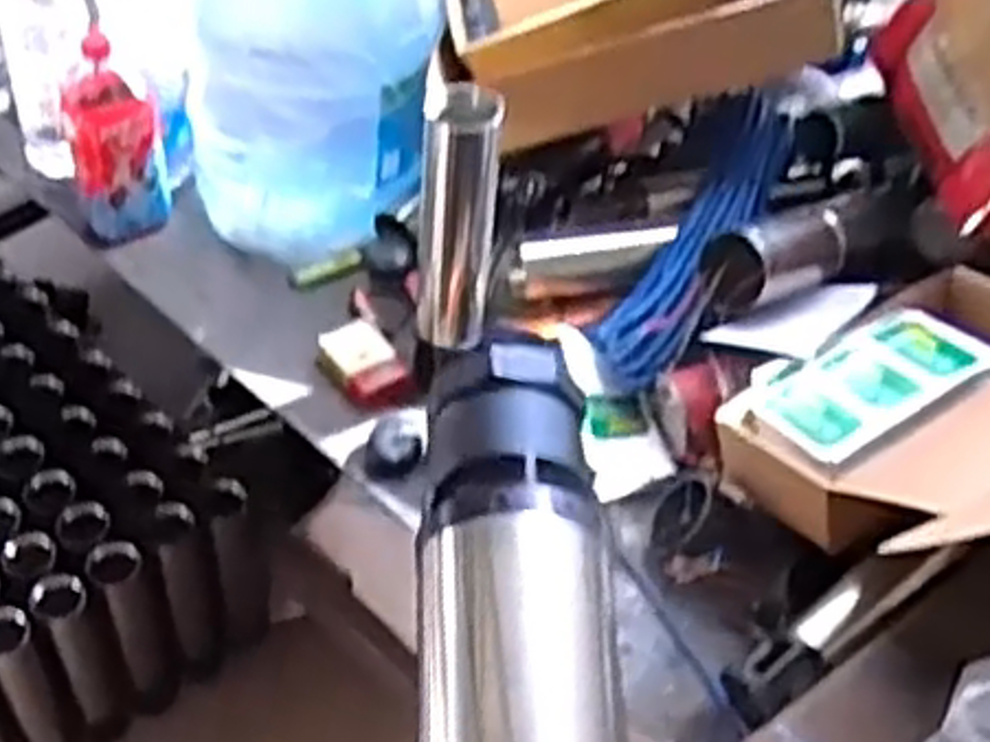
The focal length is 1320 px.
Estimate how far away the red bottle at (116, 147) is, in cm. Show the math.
Edges: (92, 25), (133, 239)
Physical span ~ 23.1 cm
Span in pixels = sqrt((133 - 92)**2 + (239 - 25)**2) = 218 px
Distance from the camera = focal length * physical span / span in pixels = 1320 * 23.1 / 218 = 139.9 cm
